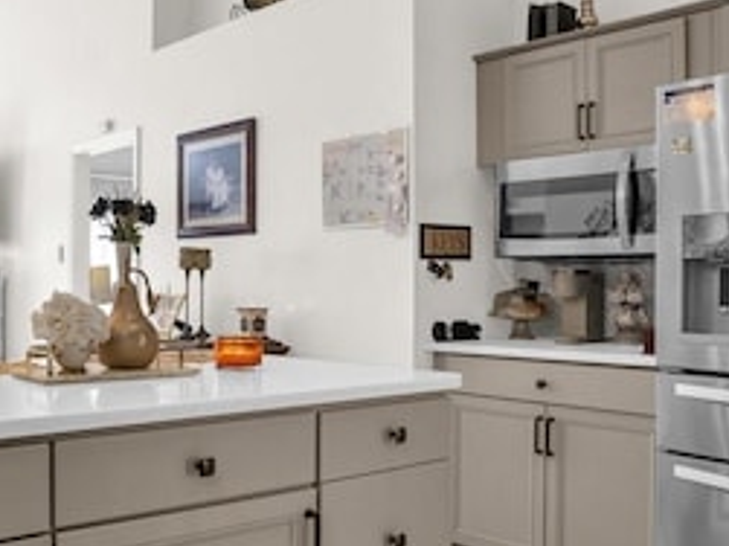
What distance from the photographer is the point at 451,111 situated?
3.89 m

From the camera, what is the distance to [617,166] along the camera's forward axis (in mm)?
3626

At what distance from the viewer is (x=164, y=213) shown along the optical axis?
4.95 meters

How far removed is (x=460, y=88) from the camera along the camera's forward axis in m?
3.93

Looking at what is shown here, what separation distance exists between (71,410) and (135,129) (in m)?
4.02

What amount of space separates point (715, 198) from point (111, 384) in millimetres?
1876

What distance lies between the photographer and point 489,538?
3.54 metres

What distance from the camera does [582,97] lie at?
12.0 feet

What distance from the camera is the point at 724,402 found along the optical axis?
8.82 feet

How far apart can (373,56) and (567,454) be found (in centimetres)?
183

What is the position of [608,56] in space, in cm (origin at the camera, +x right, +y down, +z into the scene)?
(92, -85, 359)

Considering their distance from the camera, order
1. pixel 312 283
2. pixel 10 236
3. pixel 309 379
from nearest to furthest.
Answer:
pixel 309 379 → pixel 312 283 → pixel 10 236

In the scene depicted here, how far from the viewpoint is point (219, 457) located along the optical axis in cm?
161

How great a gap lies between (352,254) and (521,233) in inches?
28.8

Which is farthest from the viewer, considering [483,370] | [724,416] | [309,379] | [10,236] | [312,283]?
[10,236]

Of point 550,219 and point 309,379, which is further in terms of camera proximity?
point 550,219

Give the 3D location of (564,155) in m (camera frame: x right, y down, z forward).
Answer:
(0.79, -0.48, 3.74)

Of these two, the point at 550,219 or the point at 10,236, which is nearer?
the point at 550,219

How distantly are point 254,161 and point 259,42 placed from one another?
1.99 ft

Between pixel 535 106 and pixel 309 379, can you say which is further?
pixel 535 106

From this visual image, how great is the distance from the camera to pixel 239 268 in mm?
4558

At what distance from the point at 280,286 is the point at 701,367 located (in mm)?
2140

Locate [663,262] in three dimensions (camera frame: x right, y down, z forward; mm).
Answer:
(894, -32, 2883)
